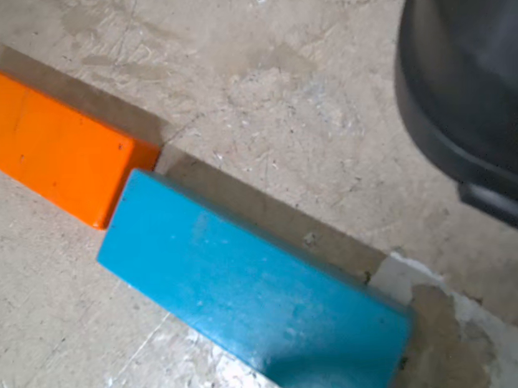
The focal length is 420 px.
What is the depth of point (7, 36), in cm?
17.7
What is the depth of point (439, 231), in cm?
11.1
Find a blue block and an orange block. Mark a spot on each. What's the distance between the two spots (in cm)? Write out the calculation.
Blue block: at (281, 309), depth ≈ 10.5 cm
Orange block: at (65, 153), depth ≈ 13.7 cm
Gap in the image plane ≈ 8.2 cm
Depth gap = 13.7 − 10.5 = 3.2 cm
Distance = √(gap in the image plane² + depth gap²) = √(8.2² + 3.2²) = 8.8 cm
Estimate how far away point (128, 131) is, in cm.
14.9
